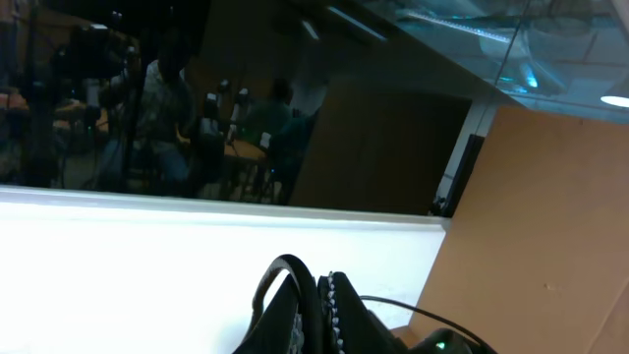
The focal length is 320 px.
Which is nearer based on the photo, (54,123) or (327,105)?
(54,123)

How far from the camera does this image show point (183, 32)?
1.751 feet

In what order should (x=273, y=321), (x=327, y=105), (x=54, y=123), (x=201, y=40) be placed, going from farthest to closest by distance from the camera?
(x=327, y=105) → (x=201, y=40) → (x=54, y=123) → (x=273, y=321)

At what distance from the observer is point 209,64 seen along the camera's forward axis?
1.878 feet

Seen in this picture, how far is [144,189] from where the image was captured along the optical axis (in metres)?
0.577

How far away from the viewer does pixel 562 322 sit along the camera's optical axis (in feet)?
2.428

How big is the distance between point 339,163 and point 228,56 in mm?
360

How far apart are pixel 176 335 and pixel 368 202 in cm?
55.1

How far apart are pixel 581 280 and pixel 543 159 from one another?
29.4 cm

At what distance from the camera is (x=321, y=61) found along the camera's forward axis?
2.266 feet

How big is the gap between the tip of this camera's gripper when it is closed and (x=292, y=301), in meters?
0.021

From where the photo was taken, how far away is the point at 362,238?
792 mm

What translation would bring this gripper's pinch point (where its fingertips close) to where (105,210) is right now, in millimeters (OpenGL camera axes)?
(-308, -15, -368)

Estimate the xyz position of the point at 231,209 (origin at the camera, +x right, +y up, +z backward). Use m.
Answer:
(-0.159, -0.061, -0.596)

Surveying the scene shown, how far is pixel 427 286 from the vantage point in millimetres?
1037

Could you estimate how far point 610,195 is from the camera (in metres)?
0.696

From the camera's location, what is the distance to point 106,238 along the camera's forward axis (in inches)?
18.68

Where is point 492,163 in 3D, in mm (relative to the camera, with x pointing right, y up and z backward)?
(503, 39, -909)

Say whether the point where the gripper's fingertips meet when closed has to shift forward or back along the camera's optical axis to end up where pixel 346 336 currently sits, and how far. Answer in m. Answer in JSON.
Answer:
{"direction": "back", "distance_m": 0.034}

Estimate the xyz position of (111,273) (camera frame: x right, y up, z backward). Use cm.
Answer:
(-32.2, -15.1, -49.6)

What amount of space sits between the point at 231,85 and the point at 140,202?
0.264 metres

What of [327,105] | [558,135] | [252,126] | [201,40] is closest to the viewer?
[201,40]

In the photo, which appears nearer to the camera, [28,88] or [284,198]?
[28,88]

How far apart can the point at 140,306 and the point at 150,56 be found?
41.9 centimetres

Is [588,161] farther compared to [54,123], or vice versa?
[588,161]

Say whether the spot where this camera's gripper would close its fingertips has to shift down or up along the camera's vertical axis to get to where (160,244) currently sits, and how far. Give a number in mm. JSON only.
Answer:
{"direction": "down", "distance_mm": 76}

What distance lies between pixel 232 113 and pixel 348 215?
36.0cm
